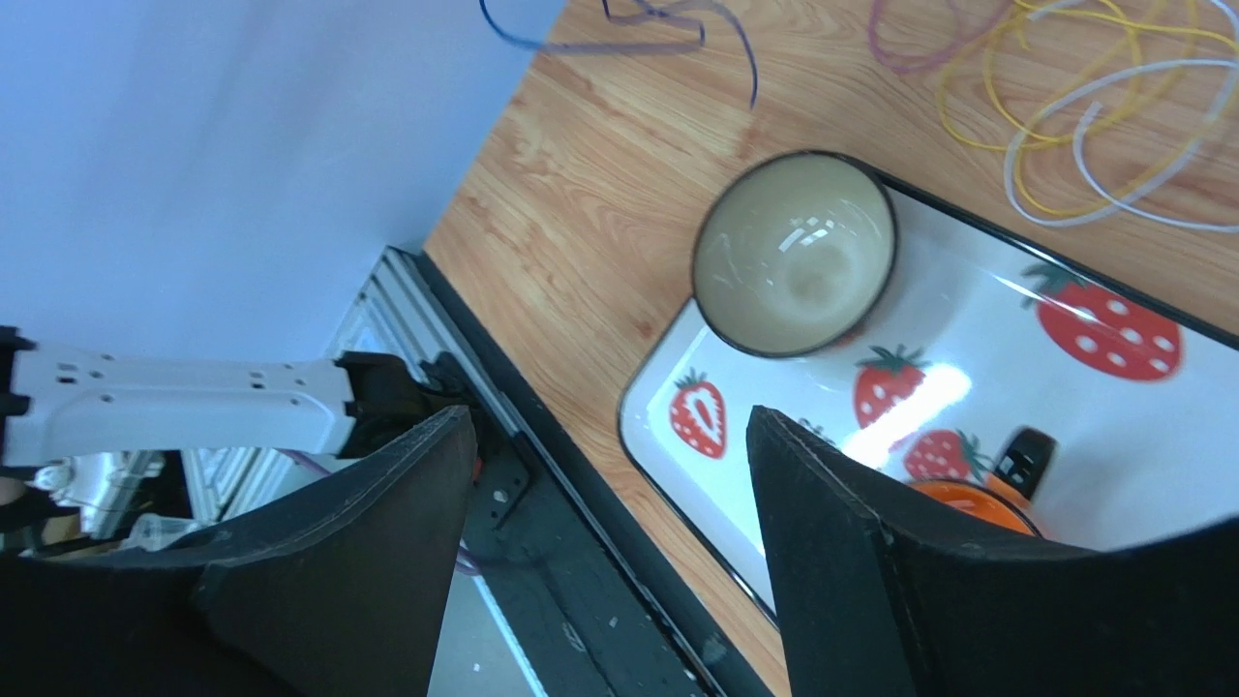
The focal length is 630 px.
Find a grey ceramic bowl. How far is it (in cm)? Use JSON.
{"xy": [798, 238], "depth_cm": 42.5}
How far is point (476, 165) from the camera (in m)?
0.717
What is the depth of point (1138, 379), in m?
0.309
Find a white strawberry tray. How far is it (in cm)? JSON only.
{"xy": [1000, 347], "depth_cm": 35.0}
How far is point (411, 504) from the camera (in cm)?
10.3
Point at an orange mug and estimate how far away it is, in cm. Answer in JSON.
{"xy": [995, 500], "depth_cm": 26.6}
